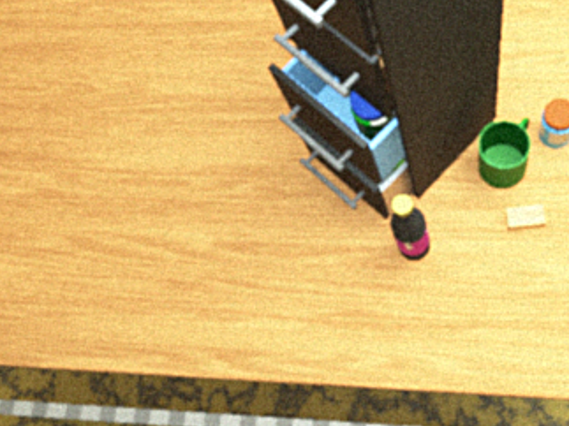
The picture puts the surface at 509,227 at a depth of one hundred nineteen centimetres.
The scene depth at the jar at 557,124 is one hundred fifteen centimetres.
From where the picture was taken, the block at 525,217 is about one hundred nineteen centimetres away.
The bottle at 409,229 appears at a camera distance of one hundred nine centimetres.
